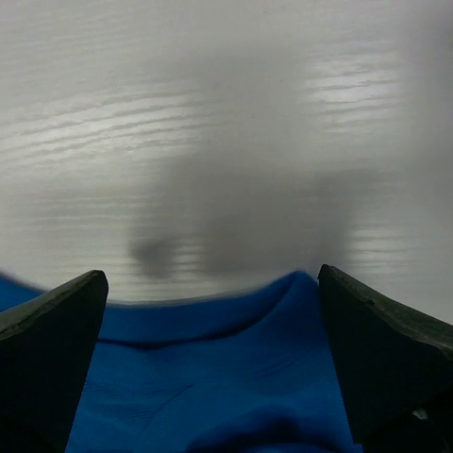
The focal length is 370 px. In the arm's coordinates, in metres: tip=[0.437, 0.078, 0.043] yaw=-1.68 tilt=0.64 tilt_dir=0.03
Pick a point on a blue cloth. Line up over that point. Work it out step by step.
Blue cloth: pixel (214, 377)
Where the gripper would land: (216, 264)
Gap right in the picture: about -0.002 m
Gap up in the picture: about -0.058 m
Picture right, in the arm's axes = (cos(yaw), sin(yaw)) = (cos(-1.68), sin(-1.68)) = (-0.109, -0.994)
Picture up, in the arm's axes = (-sin(yaw), cos(yaw)) = (0.994, -0.109)
Move = gap right * picture right + gap up * picture up = -0.002 * (-0.109, -0.994) + (-0.058) * (0.994, -0.109) = (-0.057, 0.008) m
Target = tip + move = (0.437, 0.078) + (-0.057, 0.008) = (0.380, 0.086) m
Length of the move = sqrt((-0.057)^2 + 0.008^2) = 0.058 m
Lined up before the move (within 0.02 m)? 0.058 >= 0.02, so no
